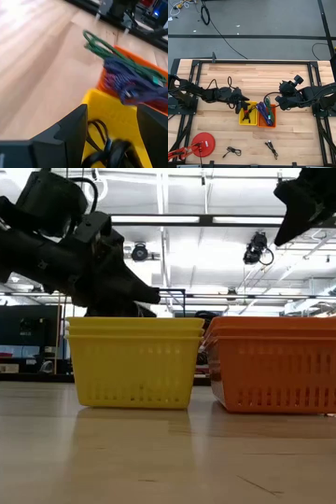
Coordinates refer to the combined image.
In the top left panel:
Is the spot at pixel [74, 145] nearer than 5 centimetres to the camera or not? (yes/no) No
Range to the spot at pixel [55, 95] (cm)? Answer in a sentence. The spot at pixel [55, 95] lies at roughly 23.4 centimetres from the camera.
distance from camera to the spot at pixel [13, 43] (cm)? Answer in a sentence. Seen from the camera, the spot at pixel [13, 43] lies at a depth of 28.1 centimetres.
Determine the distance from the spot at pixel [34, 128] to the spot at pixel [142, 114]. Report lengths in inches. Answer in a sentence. Taking depth into account, the spot at pixel [34, 128] and the spot at pixel [142, 114] are 5.7 inches apart.
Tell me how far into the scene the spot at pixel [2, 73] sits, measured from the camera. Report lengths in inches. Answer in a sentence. The spot at pixel [2, 73] sits 9.1 inches from the camera.
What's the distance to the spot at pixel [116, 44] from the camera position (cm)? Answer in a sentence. The spot at pixel [116, 44] appears at a camera distance of 42.4 centimetres.
